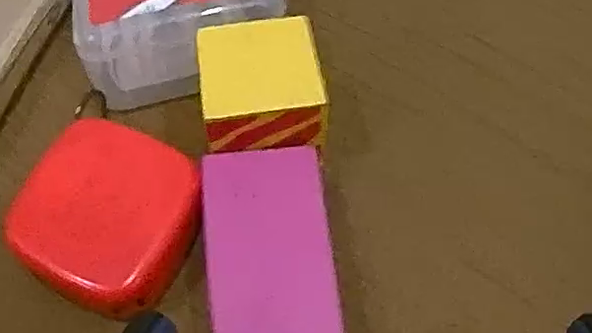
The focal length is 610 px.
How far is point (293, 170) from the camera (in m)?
0.131
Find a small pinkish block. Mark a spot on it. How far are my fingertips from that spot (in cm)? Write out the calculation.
Where the fingertips would meet: at (376, 312), depth ≈ 12.9 cm
Small pinkish block: at (278, 329), depth ≈ 11.3 cm
Forward = object depth - fingertip depth = 11.3 - 12.9 = -1.6 cm
Right of the fingertips ≈ -1.9 cm
Down from the fingertips ≈ -0.1 cm
Straight-line distance = √(forward² + right² + down²) = √((-1.6)² + (-1.9)² + (-0.1)²) = 2.5 cm
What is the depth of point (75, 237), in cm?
11.8
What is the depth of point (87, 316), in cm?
12.2
